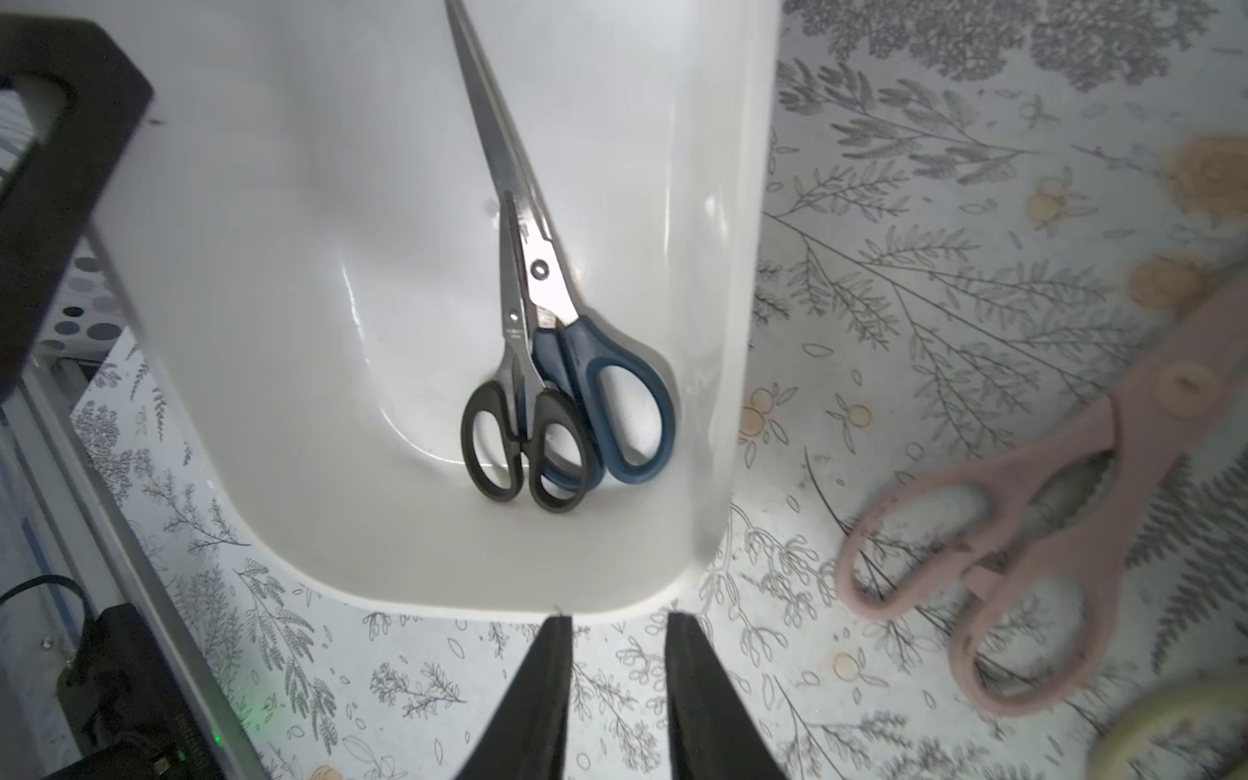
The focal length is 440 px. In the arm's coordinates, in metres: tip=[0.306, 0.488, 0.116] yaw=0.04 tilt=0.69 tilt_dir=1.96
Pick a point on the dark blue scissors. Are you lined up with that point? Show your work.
Dark blue scissors: pixel (569, 353)
Going straight down, the gripper lands at: (660, 585)
Gap right in the image ≈ -0.035 m
Gap up in the image ≈ 0.074 m
Image right, in the arm's axes = (cos(yaw), sin(yaw)) = (cos(0.04), sin(0.04)) = (0.999, 0.040)
Image up, in the arm's axes = (-sin(yaw), cos(yaw)) = (-0.040, 0.999)
Move = gap right × image right + gap up × image up = -0.035 × (0.999, 0.040) + 0.074 × (-0.040, 0.999) = (-0.038, 0.073) m
New position = tip + move = (0.306, 0.488) + (-0.038, 0.073) = (0.268, 0.561) m
Length of the move = √((-0.038)² + 0.073²) = 0.082 m
Lined up (within 0.02 m)? 0.082 ≥ 0.02, so no
